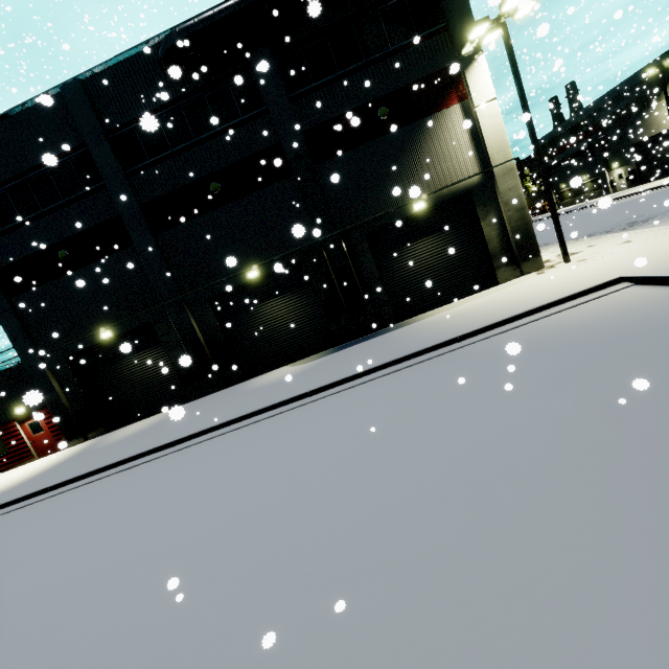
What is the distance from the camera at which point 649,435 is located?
167 inches

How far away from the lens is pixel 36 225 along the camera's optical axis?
51.3ft

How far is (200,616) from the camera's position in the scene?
4.25 m

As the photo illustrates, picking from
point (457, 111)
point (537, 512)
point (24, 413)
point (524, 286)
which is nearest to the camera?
point (537, 512)

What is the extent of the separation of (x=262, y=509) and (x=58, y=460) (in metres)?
15.2

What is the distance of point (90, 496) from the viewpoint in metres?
10.1

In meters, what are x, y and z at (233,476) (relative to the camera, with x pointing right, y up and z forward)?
(-2.31, -3.25, 7.66)

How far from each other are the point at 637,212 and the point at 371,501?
89.4ft

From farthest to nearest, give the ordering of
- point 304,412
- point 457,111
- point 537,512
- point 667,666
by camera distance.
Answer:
point 457,111
point 304,412
point 537,512
point 667,666

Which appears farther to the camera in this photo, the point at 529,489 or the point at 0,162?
the point at 0,162

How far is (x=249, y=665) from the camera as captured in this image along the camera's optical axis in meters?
3.41

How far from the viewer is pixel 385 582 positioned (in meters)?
3.71

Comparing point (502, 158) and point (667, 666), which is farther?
point (502, 158)

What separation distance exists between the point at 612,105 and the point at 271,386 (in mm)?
50207

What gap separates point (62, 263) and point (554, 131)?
5954cm

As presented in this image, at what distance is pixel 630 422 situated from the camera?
460cm

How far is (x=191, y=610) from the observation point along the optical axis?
4379 mm

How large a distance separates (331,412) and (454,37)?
1557 cm

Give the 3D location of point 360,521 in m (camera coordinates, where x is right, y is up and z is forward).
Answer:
(0.37, -2.66, 4.77)

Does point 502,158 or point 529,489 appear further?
point 502,158

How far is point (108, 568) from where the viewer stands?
6.07 meters

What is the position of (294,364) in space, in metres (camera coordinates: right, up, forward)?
(-1.91, -1.41, 15.84)

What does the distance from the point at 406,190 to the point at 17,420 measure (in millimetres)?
22835
